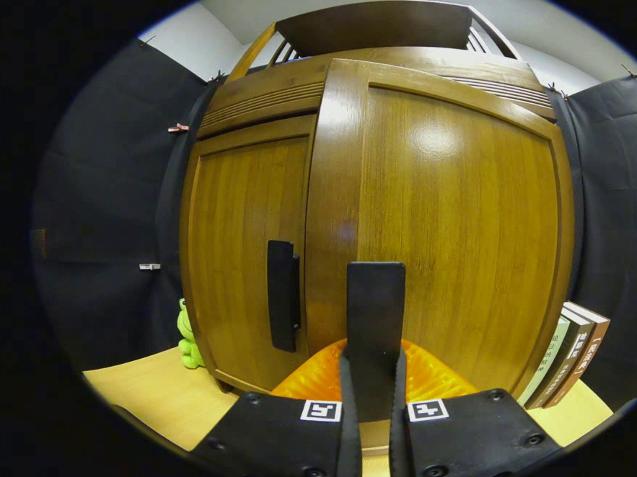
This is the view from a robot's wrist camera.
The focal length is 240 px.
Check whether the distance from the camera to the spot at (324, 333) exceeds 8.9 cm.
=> Yes.
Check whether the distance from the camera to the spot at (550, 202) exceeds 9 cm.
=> Yes.
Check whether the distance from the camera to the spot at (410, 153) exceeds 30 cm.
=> No.
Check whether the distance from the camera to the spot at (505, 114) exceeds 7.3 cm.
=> Yes.
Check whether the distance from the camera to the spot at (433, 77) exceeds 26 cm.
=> No.
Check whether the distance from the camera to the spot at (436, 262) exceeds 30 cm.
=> No.
